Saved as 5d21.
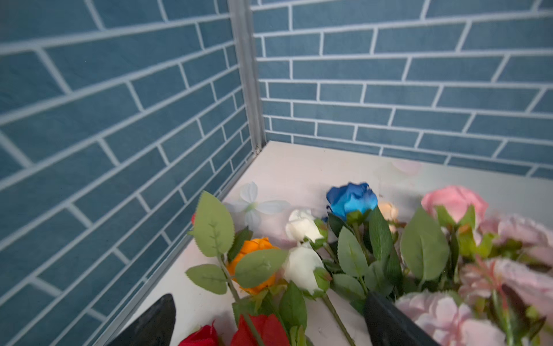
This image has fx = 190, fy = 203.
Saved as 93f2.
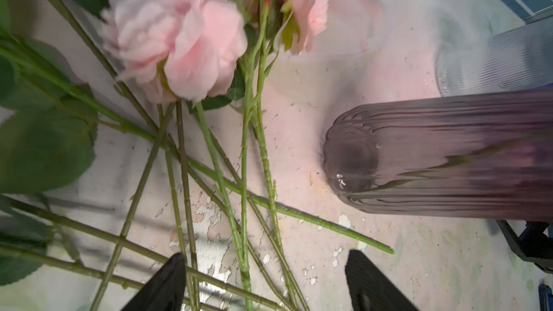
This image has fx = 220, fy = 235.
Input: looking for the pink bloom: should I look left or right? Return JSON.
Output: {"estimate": "left"}
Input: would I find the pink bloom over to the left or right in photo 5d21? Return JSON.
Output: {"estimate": "right"}
